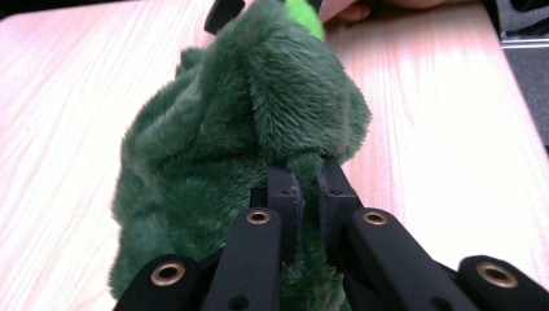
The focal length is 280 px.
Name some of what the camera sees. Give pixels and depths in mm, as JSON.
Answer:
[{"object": "green plush toy", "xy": [247, 148], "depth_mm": 98}]

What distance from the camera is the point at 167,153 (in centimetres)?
10.2

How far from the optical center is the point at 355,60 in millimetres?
226

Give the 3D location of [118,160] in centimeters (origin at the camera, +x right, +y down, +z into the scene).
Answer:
(-11.9, 0.3, 21.2)

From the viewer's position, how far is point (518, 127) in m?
0.169

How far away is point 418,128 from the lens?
18.1 cm

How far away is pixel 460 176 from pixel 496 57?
4.25 inches

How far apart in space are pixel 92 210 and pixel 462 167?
238 millimetres

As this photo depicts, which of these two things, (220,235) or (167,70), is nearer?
(220,235)

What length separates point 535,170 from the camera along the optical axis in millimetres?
154

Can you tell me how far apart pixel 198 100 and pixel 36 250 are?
0.572 ft

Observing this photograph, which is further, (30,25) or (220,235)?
(30,25)

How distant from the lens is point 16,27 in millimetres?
376

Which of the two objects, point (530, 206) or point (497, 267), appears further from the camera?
point (530, 206)

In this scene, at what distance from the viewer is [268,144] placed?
0.093 m

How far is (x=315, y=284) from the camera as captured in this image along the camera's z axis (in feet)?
0.273

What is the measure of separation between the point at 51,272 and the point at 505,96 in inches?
12.18

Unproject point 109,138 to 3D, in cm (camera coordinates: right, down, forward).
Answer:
(-13.5, -1.4, 22.8)
